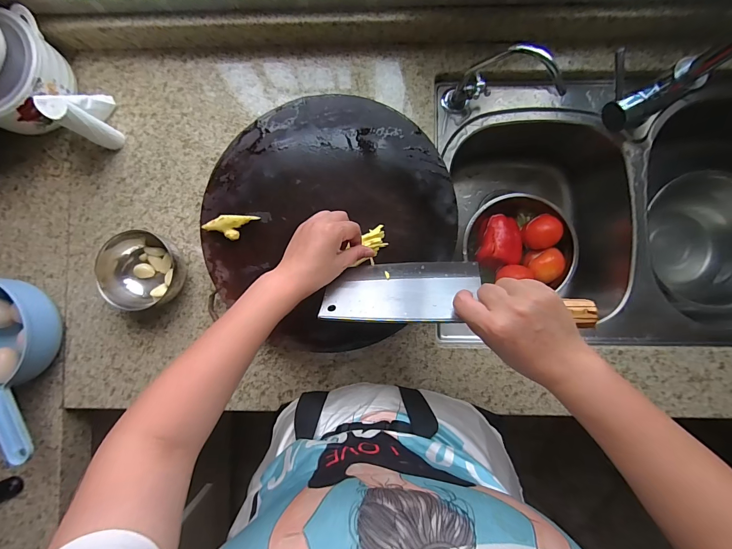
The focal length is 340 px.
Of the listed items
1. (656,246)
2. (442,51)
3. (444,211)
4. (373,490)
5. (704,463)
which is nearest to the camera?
(373,490)

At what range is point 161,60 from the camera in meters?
0.550

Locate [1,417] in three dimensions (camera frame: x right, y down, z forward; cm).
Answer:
(-48.9, 19.2, 45.5)

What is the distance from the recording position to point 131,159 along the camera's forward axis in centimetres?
54.6

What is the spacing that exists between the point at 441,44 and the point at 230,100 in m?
0.342

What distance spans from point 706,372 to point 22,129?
1080mm

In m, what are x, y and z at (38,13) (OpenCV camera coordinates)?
(-0.482, -0.385, 0.500)

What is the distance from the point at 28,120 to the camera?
1.626 feet

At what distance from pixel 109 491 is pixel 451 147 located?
1.906 feet

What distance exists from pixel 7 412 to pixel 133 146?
0.419 meters

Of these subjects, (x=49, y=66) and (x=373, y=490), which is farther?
(x=49, y=66)

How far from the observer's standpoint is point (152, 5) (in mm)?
492

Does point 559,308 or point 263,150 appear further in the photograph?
point 263,150

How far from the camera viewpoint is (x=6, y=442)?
45.2 centimetres

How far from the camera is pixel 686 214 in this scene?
0.647 m

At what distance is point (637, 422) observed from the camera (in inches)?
10.78

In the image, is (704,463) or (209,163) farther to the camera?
(209,163)

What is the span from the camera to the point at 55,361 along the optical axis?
1.719 feet

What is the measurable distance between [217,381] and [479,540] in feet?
0.848

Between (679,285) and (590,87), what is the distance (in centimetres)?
44.0

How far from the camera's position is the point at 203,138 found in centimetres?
54.2

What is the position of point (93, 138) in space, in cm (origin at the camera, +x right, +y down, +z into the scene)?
(-40.5, -20.3, 50.5)

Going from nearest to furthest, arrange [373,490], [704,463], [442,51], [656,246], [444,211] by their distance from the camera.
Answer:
1. [373,490]
2. [704,463]
3. [444,211]
4. [442,51]
5. [656,246]
